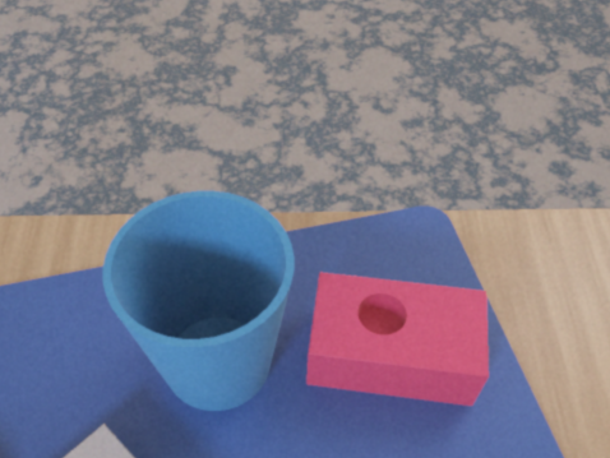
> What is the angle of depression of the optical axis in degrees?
Approximately 51°
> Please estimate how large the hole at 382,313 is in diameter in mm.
Approximately 21 mm
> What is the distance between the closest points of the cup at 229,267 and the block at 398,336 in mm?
Approximately 14 mm
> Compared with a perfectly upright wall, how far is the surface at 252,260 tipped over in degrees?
Approximately 8°
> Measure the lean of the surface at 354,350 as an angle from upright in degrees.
Approximately 90°
